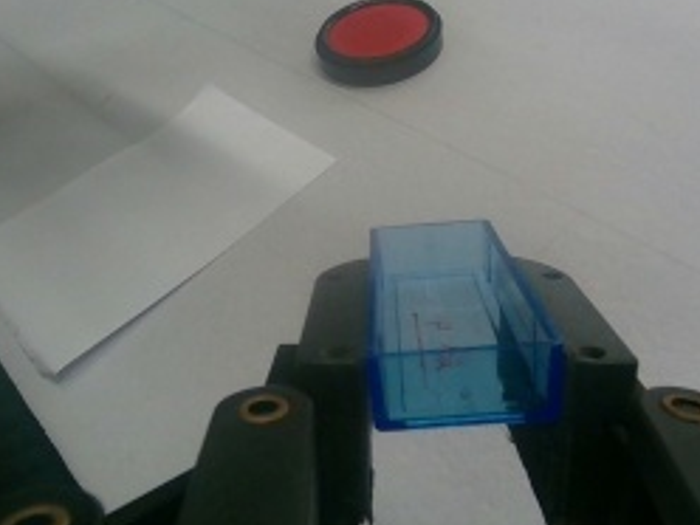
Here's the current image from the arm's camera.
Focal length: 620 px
farther from lens, the surface at (371, 388) or the surface at (520, 103)	surface at (520, 103)
the surface at (588, 108)/the surface at (354, 309) closer to camera	surface at (354, 309)
farther of the surface at (455, 83) and the surface at (74, 419)	surface at (455, 83)
distance camera to the paper at (145, 221) (inches)	11.3
spatial distance the surface at (311, 80) to the paper at (145, 221) (inches)	4.6
the surface at (311, 80) camera distance (inches)	13.1
